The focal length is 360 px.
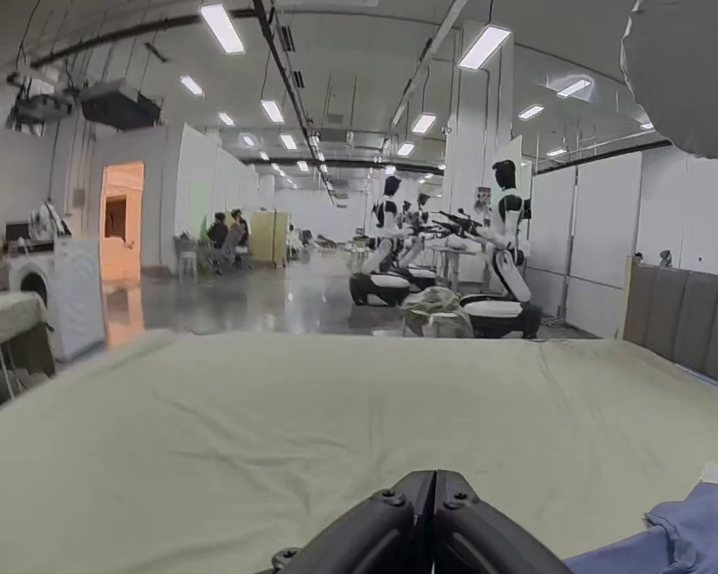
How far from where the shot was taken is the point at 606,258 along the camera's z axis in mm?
2716

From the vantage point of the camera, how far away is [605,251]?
272.3 cm

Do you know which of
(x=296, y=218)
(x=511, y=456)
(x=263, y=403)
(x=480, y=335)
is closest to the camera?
(x=511, y=456)

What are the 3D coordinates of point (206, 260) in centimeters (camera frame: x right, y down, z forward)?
(-312.0, -57.4, 697.9)

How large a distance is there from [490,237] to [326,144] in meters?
7.248

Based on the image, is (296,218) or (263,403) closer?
(263,403)

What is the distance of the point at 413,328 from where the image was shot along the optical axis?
185.1 cm

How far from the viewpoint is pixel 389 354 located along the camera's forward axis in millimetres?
1070

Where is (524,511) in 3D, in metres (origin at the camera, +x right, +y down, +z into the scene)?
(0.207, 0.296, 0.369)

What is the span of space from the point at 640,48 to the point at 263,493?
199.1 centimetres

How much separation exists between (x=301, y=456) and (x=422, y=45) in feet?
26.109

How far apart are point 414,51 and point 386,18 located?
3.713 ft

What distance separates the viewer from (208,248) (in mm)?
6986

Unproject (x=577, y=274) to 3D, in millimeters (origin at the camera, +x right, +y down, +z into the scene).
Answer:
(2222, -170, 3200)

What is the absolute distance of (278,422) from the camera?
2.068 feet

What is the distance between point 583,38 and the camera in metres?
4.862

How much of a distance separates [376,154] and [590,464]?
9.227 m

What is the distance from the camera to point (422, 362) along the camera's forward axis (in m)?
0.988

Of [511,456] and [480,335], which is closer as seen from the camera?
[511,456]

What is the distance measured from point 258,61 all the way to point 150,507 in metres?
8.809

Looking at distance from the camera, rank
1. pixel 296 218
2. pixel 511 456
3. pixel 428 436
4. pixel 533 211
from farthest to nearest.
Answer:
pixel 296 218, pixel 533 211, pixel 428 436, pixel 511 456

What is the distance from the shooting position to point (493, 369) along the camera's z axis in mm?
928
